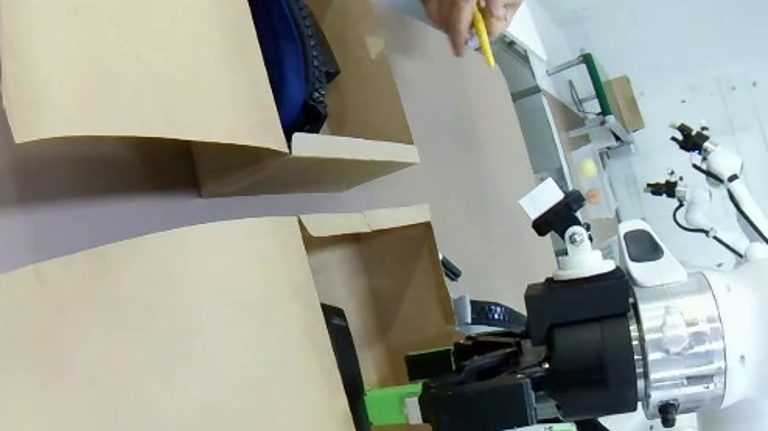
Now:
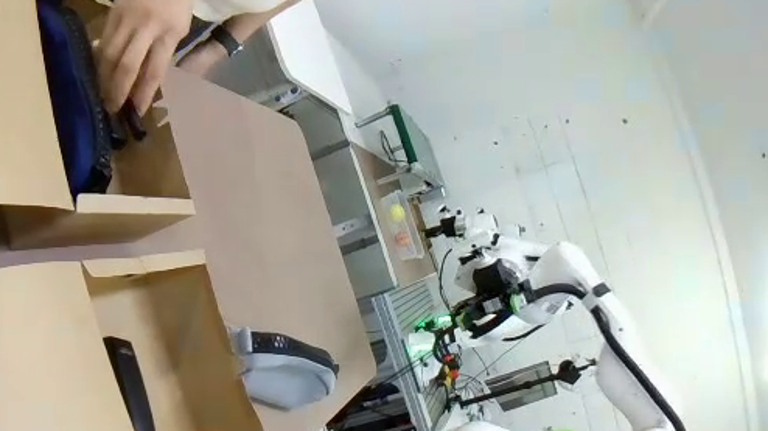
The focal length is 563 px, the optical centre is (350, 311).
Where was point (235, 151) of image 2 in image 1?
[442, 94]
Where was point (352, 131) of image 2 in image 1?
[543, 79]
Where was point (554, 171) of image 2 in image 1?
[742, 136]
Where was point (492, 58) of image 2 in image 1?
[678, 11]
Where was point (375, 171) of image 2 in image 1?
[566, 123]
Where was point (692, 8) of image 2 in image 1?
out of view
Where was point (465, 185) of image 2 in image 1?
[653, 143]
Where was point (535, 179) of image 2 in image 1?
[723, 142]
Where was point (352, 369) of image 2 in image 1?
hidden
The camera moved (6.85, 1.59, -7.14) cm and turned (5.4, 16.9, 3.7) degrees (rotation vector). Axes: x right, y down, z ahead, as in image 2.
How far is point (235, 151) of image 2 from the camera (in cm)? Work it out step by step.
Same point in image 1: (442, 94)
Lens distortion: too large to triangulate
Estimated depth ≈ 88.2 cm
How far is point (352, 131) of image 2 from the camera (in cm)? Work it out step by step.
Same point in image 1: (543, 79)
Lens distortion: too large to triangulate
Estimated depth ≈ 201.7 cm
